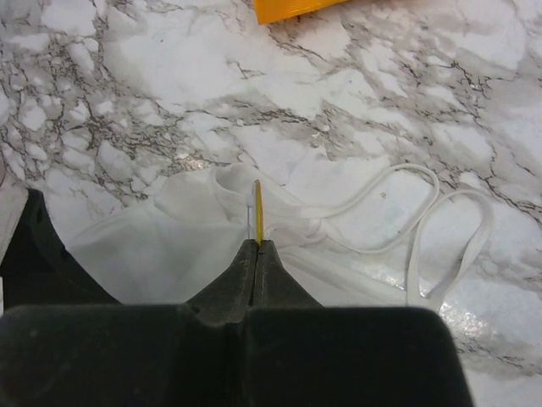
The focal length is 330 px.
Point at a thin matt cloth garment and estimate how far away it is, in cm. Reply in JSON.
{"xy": [155, 252], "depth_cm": 25.7}
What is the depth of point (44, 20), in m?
0.299
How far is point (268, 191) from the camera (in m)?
0.249
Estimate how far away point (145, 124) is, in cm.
27.1
